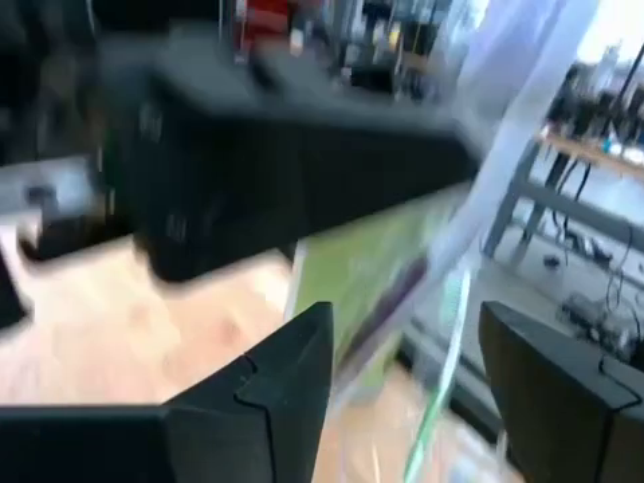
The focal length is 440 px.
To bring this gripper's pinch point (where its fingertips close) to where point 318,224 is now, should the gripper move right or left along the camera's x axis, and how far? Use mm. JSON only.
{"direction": "left", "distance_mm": 22}

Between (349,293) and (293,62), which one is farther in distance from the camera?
(349,293)

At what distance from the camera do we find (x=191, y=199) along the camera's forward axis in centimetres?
11.1

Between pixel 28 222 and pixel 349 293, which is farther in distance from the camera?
pixel 349 293

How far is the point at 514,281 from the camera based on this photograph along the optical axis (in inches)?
97.76

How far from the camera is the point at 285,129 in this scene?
0.309 ft

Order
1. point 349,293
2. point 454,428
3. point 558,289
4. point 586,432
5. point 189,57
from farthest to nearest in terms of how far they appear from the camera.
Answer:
point 558,289, point 454,428, point 349,293, point 189,57, point 586,432

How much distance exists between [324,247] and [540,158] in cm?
267.2

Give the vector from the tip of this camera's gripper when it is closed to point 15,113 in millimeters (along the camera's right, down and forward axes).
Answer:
(-93, -49, 1)

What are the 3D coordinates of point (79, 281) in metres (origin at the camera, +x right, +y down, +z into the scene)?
(-0.235, 0.039, 0.446)

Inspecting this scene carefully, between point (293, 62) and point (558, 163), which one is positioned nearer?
point (293, 62)

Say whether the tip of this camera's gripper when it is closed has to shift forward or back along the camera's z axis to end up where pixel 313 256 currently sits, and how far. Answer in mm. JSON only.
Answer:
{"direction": "forward", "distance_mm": 217}

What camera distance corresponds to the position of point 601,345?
6.488 ft

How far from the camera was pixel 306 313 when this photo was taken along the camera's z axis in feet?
0.32

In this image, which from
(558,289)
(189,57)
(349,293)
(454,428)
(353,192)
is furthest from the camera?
(558,289)

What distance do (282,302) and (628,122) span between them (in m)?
2.72

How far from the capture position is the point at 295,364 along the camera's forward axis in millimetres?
72

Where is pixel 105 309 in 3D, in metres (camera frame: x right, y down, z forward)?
(-0.198, 0.063, 0.419)

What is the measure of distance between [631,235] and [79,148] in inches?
101.12

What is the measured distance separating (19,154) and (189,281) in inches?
1.90

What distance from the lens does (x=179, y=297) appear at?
1.487 feet

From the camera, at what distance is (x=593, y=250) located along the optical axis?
2387 mm

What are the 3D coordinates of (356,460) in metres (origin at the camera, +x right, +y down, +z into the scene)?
(0.026, 0.164, 0.321)

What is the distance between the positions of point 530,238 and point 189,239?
329.2cm

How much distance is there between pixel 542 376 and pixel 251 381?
49 millimetres

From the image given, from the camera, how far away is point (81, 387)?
340 millimetres

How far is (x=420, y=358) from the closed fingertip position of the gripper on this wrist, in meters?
0.32
